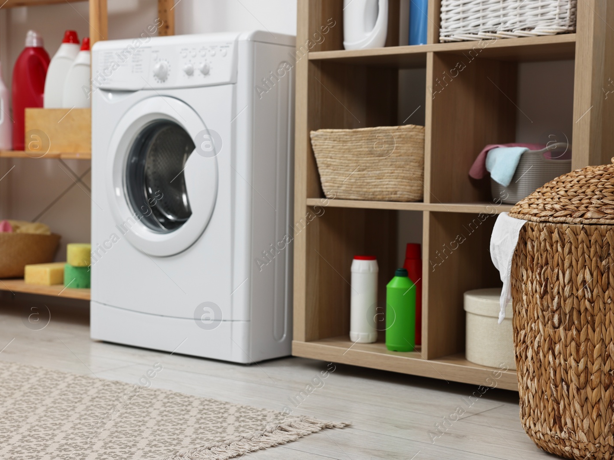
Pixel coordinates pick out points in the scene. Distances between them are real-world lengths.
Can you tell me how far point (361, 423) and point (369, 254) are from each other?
78cm

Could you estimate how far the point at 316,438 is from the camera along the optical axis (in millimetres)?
1515

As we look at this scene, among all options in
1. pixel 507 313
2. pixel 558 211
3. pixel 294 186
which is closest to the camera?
pixel 558 211

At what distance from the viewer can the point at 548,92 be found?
214 centimetres

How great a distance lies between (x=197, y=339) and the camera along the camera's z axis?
2.20m

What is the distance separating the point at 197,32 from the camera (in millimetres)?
2836

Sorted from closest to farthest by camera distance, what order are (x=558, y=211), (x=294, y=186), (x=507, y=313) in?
(x=558, y=211) < (x=507, y=313) < (x=294, y=186)

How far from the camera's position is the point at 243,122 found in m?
2.09

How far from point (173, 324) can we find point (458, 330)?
778mm

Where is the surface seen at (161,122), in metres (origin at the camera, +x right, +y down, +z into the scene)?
(-0.41, -0.30, 2.27)

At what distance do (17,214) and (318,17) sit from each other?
183cm

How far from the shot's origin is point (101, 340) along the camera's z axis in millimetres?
2440

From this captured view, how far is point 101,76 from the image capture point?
235 centimetres

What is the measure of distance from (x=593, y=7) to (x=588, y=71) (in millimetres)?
126

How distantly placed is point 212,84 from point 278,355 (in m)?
0.75

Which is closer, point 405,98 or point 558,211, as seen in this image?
point 558,211

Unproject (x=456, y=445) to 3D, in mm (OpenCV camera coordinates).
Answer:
(273, 394, 1487)

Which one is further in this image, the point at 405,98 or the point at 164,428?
the point at 405,98

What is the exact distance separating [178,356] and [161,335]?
8 cm

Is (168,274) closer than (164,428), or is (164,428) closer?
(164,428)

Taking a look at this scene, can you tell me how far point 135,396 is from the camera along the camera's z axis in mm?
1775

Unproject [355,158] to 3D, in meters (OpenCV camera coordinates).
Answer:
(0.12, -0.18, 1.99)

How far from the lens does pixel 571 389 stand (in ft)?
4.47
